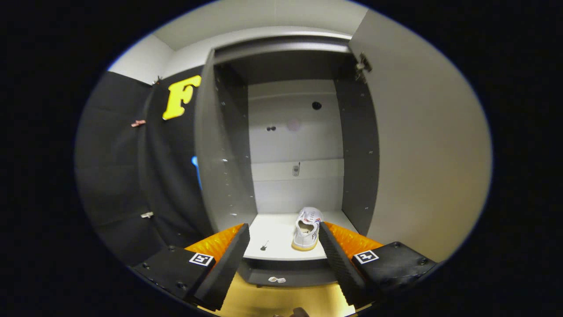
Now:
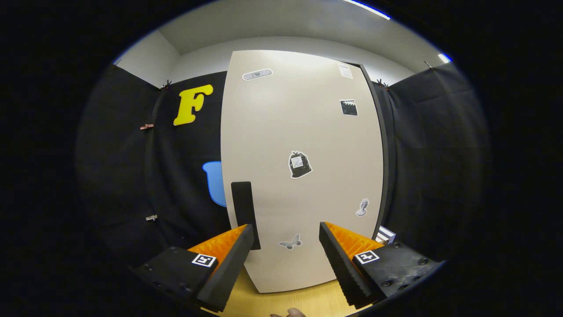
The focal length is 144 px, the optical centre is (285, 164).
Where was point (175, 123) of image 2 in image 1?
[164, 117]
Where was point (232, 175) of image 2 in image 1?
moved
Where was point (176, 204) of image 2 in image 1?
[169, 200]
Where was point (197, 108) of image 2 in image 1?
[186, 100]
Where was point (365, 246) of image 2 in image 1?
on the gripper
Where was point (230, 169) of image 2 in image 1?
moved
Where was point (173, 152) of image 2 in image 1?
[164, 148]
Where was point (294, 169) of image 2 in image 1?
moved
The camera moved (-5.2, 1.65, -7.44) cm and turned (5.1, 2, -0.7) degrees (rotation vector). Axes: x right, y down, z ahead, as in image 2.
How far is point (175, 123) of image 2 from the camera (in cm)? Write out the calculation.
Same point in image 1: (164, 117)
Lens distortion: too large to triangulate
Depth ≈ 66.5 cm
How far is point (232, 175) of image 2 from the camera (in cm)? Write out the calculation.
Same point in image 1: it moved, so can't triangulate
Depth ≈ 21.8 cm
